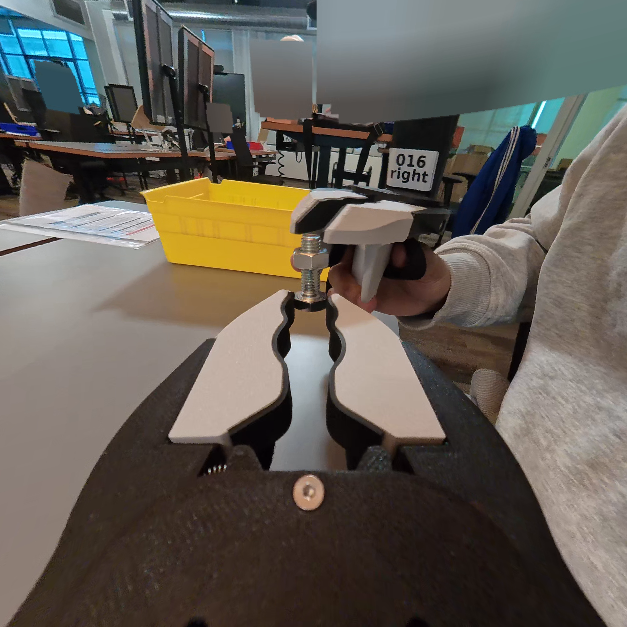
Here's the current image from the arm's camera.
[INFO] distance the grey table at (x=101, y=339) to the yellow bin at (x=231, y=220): 20.4 centimeters
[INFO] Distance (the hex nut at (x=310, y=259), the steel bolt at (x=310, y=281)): 1.2 centimeters
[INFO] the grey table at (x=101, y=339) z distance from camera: 25.8 centimeters
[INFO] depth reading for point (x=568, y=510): 15.5 centimeters
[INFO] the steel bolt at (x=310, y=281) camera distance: 13.0 centimeters
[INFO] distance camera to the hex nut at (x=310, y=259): 12.1 centimeters
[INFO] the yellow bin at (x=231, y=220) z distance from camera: 35.4 centimeters
